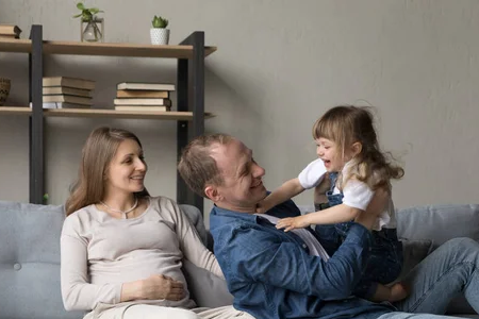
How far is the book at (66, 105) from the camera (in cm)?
406.6
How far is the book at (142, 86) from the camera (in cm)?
413.3
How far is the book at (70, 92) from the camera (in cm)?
408.6
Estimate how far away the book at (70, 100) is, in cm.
408.2
